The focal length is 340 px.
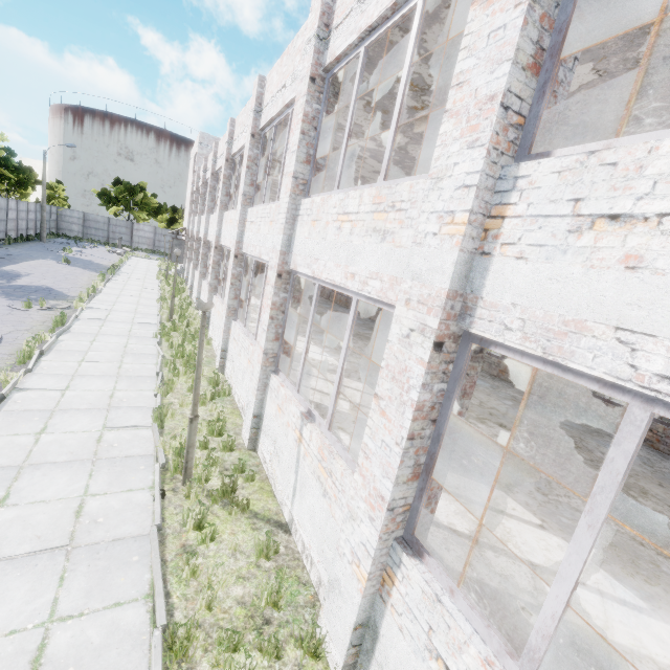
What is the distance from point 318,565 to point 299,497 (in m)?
0.98

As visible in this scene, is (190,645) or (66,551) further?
(66,551)

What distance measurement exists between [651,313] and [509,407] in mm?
9571

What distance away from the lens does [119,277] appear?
24453 millimetres

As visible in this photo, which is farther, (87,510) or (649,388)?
(87,510)

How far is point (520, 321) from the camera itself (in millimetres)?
2375

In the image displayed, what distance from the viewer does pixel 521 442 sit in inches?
314

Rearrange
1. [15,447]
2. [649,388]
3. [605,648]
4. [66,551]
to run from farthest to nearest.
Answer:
[15,447], [66,551], [605,648], [649,388]

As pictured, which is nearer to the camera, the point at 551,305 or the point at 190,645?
the point at 551,305

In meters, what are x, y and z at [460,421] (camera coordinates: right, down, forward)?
(1.23, 0.85, 3.29)

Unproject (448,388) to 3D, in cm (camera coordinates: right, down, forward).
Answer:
(103, 49, 304)

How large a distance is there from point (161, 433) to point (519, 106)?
26.7ft

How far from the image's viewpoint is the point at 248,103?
1133 cm

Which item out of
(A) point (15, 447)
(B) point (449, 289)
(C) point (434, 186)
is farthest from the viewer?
(A) point (15, 447)

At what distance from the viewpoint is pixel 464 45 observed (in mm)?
2781

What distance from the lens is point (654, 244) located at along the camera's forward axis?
5.80ft

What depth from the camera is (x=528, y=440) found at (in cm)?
817

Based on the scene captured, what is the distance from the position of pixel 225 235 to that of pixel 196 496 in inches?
404

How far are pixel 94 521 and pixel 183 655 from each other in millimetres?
2483

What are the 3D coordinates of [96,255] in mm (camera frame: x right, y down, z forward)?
(-23772, -7889, 33438)

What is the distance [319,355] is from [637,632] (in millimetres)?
9103

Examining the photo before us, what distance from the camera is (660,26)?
4.02 meters

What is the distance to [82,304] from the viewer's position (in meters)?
15.0
